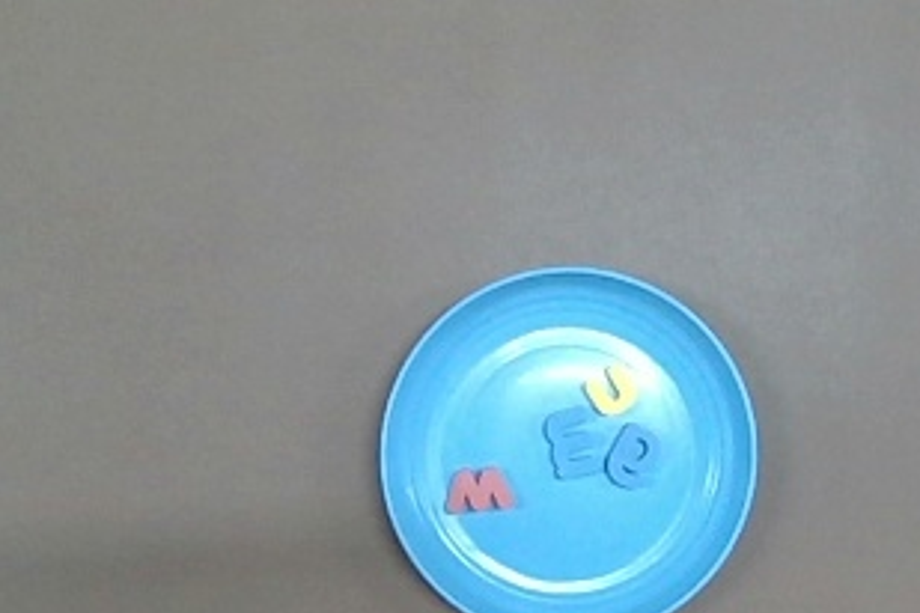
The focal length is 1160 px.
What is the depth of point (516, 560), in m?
0.622
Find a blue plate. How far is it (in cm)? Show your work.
Pixel: (570, 429)
Endpoints: (382, 455), (754, 455)
Size in pixels = 754 − 382 = 372 px
Actual size ≈ 19.5 cm
Distance from the camera = focal length × actual size ÷ size in pixels = 1160 × 19.5 ÷ 372 = 60.8 cm
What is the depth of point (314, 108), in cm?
60.1
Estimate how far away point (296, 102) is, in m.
0.600
